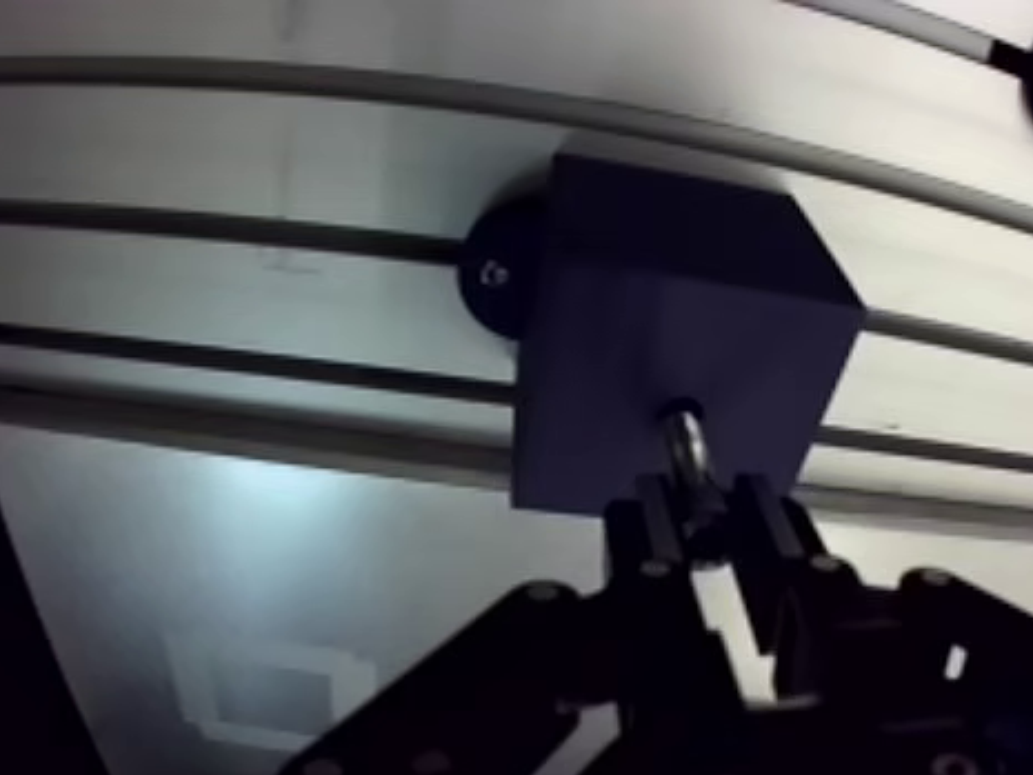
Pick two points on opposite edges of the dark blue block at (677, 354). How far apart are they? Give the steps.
Physical span ≈ 7.6 cm
Edge pixels: (530, 329), (837, 381)
Span in pixels = √((837 - 530)² + (381 - 329)²) = 311 px
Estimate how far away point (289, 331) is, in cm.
27.2
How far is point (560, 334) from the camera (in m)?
0.19
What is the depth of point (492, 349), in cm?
27.7
